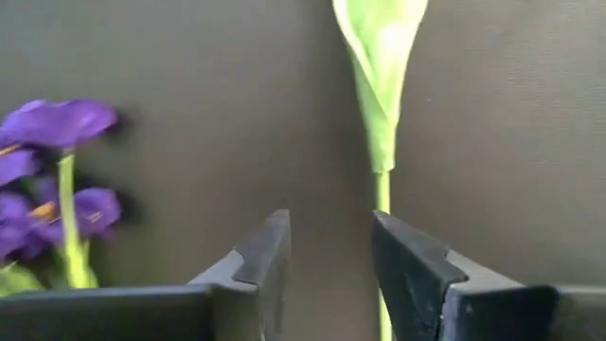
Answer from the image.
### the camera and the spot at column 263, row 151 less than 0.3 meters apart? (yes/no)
Yes.

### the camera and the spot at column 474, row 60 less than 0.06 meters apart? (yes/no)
No.

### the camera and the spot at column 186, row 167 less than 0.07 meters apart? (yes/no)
No.

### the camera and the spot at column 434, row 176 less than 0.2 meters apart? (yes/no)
Yes.

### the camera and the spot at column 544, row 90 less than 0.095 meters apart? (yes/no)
No.

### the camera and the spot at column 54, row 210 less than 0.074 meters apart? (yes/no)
No.

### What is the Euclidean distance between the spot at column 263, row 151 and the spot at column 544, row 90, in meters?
0.117 meters.

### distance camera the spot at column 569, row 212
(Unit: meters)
0.129 meters.

